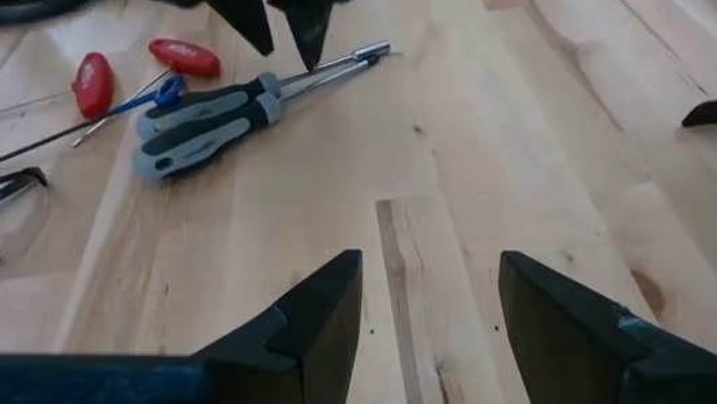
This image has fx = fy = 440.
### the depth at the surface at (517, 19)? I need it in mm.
385

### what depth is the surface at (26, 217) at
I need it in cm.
29.8

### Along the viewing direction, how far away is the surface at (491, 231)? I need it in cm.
25.5

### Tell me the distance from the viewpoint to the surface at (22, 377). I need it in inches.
1.5

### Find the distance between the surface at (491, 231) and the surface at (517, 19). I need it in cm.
23.4

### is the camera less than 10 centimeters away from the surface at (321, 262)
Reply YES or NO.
NO.

